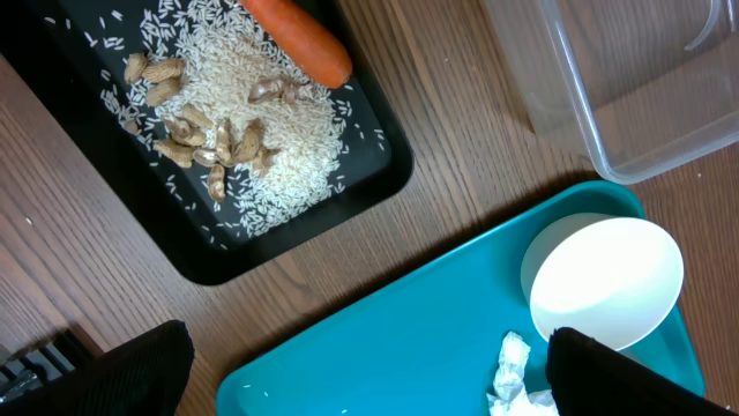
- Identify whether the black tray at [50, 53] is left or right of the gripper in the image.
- Easy: left.
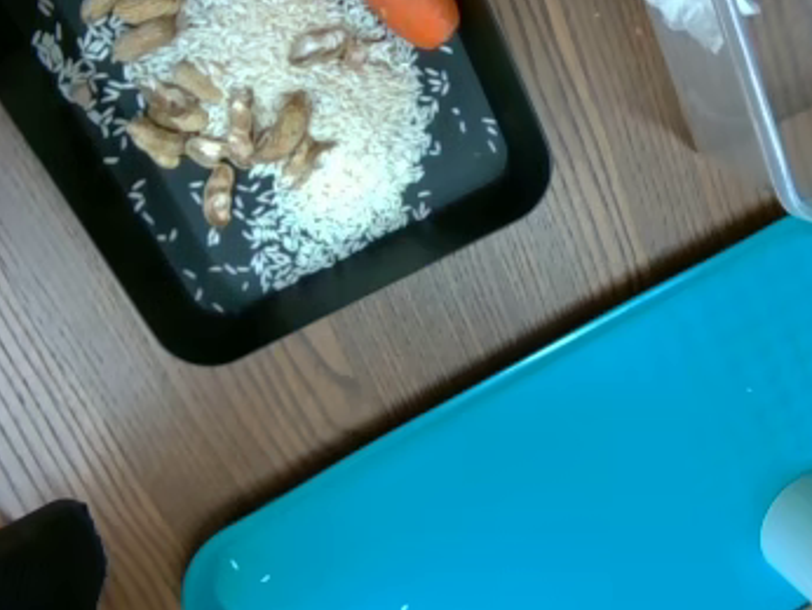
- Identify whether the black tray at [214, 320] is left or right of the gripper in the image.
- Easy: left.
